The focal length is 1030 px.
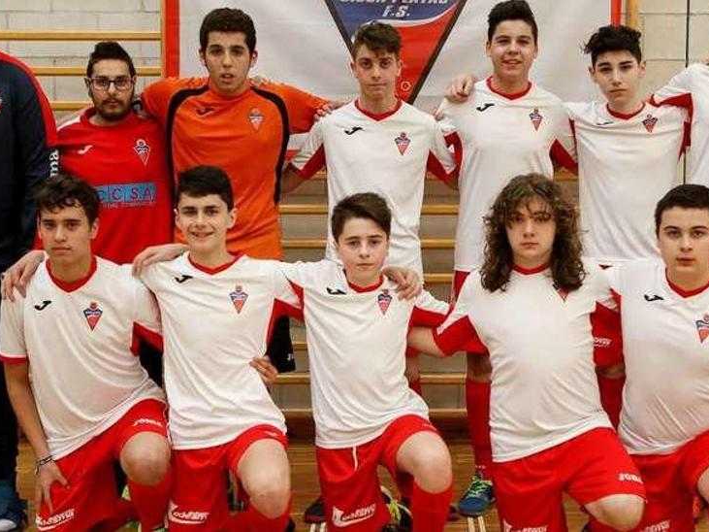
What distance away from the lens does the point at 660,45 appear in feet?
15.1

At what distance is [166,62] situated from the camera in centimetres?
441

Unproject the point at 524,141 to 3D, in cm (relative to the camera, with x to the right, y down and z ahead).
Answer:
(58, -43, 353)

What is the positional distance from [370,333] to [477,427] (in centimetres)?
73

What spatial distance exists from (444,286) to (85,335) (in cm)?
206

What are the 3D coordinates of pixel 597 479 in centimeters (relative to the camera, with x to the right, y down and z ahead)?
(67, 59, 281)

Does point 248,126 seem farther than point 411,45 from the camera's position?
No

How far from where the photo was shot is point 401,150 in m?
3.56

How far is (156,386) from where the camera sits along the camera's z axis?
3.24m

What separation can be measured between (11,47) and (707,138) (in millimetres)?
3058

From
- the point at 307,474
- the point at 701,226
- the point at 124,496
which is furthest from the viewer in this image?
the point at 307,474

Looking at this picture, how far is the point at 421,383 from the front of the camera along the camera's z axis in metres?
4.67

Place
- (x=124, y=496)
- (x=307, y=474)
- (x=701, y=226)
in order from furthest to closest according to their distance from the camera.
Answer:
1. (x=307, y=474)
2. (x=124, y=496)
3. (x=701, y=226)

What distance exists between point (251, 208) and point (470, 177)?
76 cm

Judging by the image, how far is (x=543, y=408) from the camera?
9.58 feet

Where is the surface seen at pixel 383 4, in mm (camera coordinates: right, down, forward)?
(125, -1116, 4410)

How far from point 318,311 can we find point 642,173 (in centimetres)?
124

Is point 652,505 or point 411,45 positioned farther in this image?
point 411,45

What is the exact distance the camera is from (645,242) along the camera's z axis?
346 centimetres

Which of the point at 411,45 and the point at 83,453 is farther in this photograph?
the point at 411,45

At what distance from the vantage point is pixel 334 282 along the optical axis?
3.09m

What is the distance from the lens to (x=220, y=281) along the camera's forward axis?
3072 millimetres

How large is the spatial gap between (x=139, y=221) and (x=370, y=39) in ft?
3.39
